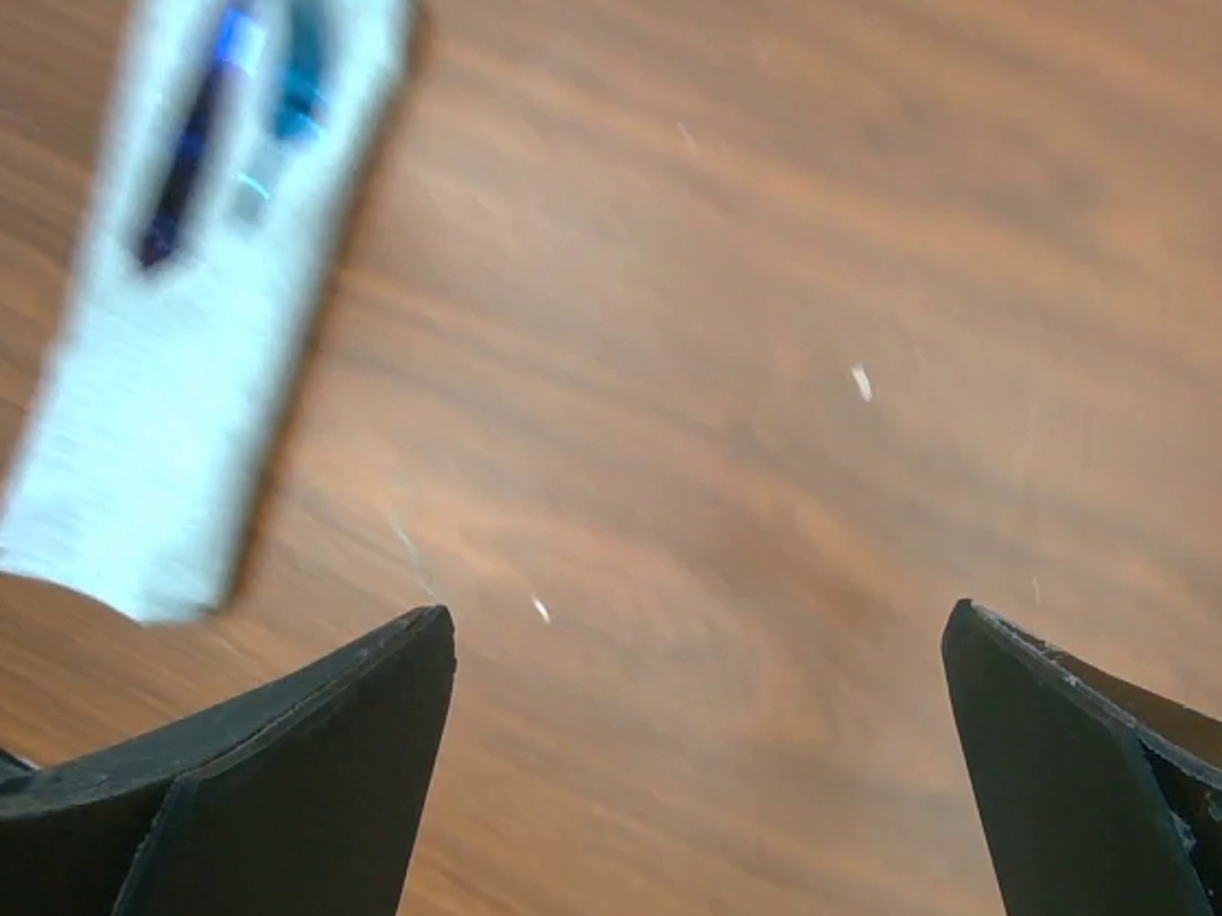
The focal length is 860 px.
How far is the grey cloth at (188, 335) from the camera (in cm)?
30.3
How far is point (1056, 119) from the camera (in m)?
0.277
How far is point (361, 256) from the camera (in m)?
0.314
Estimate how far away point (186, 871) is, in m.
0.073
